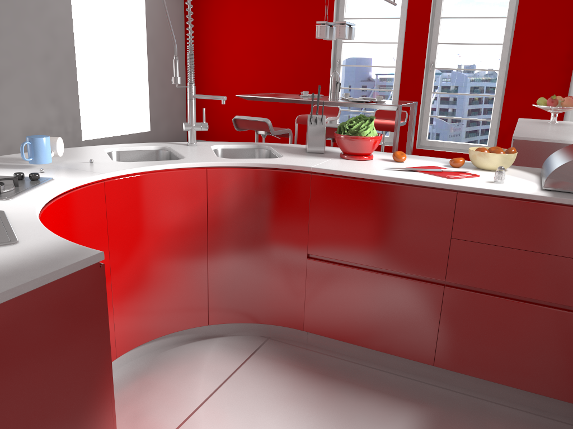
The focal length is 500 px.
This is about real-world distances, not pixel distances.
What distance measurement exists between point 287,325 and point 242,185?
2.32 feet

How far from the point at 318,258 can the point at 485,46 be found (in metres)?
5.15

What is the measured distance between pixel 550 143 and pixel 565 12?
10.5 feet

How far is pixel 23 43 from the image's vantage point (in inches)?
214

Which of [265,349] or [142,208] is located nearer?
[142,208]

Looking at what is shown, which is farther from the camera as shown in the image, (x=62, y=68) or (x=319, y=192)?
(x=62, y=68)

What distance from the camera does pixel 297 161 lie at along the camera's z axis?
222 cm

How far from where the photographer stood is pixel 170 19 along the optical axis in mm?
7530

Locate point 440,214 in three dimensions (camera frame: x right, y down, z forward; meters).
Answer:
(0.60, 0.00, 1.93)

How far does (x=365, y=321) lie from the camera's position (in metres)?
2.19

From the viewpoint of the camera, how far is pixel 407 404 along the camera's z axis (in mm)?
1993

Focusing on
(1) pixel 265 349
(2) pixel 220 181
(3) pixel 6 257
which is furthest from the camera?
(1) pixel 265 349

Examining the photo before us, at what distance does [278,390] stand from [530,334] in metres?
1.01

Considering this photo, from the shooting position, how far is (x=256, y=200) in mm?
2218

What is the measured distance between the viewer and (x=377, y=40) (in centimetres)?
674

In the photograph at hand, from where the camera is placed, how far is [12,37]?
5.31m

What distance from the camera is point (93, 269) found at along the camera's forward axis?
1072 millimetres

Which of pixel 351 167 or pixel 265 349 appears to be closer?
pixel 351 167

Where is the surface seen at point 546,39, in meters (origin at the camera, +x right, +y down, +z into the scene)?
(3.03, -2.04, 5.79)

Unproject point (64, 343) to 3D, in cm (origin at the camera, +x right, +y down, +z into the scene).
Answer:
(-46, 27, 103)

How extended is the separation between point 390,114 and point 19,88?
13.8 ft

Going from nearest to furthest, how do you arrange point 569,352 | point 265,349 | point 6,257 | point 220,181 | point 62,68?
point 6,257 → point 569,352 → point 220,181 → point 265,349 → point 62,68

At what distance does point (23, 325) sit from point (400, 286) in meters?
1.50
